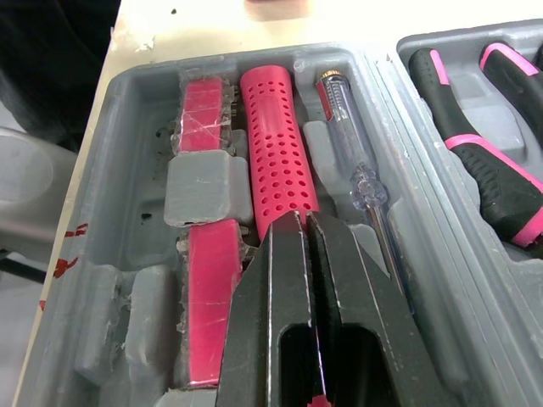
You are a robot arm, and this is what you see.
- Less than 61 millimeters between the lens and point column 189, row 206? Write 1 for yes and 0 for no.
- 0
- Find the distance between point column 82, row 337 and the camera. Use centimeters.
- About 9.4 centimeters.
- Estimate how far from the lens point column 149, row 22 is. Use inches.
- Roughly 8.8 inches.
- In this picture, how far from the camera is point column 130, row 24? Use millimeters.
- Point column 130, row 24 sits about 226 millimeters away.
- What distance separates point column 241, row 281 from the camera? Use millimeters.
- 68 millimeters, roughly.
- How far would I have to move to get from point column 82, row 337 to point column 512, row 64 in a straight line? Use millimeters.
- I'd say 187 millimeters.
